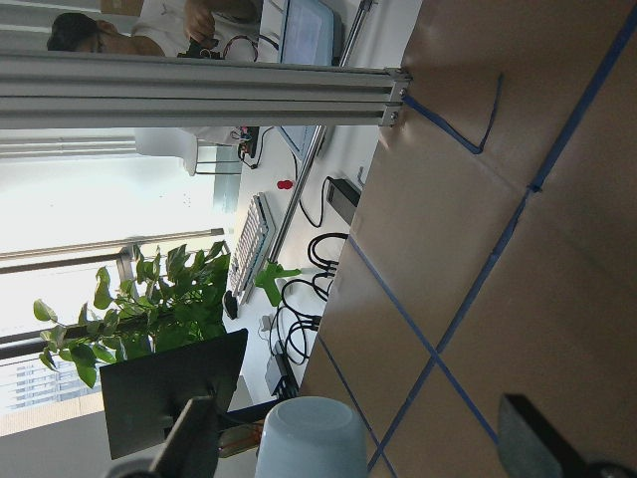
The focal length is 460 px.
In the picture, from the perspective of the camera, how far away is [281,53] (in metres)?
0.980

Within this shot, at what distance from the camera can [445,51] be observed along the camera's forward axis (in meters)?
0.503

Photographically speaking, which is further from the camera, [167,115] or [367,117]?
[367,117]

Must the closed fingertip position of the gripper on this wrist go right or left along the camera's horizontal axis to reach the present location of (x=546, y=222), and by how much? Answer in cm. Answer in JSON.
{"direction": "right", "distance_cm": 19.3}

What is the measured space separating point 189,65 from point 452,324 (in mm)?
400

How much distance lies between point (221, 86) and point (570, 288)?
0.376m

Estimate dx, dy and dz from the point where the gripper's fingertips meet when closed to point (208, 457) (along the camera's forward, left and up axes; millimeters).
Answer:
(-26, 44, -6)

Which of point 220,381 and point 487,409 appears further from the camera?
point 220,381

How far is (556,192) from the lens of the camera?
40.8 centimetres

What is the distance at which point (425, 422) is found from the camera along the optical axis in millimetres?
616

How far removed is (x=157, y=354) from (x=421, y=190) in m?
0.679

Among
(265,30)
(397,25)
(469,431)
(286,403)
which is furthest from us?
(265,30)

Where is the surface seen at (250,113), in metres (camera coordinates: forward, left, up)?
(0.488, 0.074, 0.133)

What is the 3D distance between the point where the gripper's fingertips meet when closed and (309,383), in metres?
0.825

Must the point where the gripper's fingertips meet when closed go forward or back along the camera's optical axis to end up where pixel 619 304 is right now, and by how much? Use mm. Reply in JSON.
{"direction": "forward", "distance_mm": 210}

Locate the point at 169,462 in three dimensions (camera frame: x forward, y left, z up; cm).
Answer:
(11.0, 3.6, -5.3)

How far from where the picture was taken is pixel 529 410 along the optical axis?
132mm

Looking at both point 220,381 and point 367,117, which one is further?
point 220,381

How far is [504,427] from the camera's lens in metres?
0.141

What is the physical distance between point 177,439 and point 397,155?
52.5cm

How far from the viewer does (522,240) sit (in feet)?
1.463

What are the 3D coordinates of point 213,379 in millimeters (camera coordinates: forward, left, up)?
(1126, 260, -343)

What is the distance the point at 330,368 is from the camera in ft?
2.792

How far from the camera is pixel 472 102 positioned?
480 millimetres

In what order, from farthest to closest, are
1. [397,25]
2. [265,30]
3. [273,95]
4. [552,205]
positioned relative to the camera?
1. [265,30]
2. [397,25]
3. [273,95]
4. [552,205]

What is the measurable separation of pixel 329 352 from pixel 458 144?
477 mm

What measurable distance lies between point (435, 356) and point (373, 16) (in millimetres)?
522
